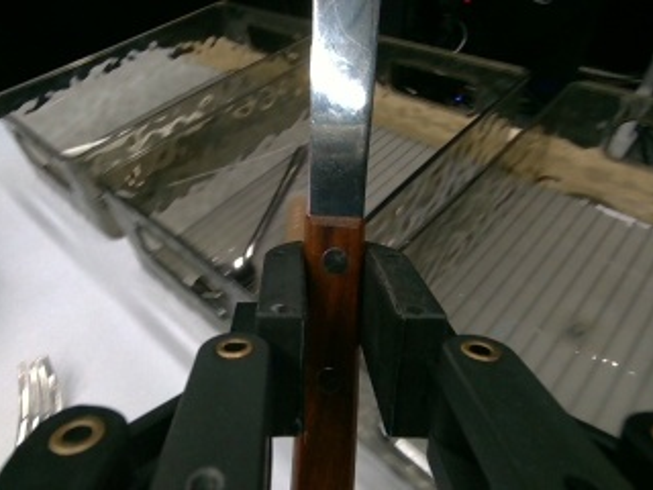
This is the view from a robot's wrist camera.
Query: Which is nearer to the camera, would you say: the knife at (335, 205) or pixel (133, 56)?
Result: The knife at (335, 205)
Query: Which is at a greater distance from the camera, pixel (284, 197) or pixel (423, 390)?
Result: Pixel (284, 197)
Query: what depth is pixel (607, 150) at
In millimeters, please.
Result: 319 millimetres
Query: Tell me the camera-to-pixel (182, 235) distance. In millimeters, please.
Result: 326 millimetres
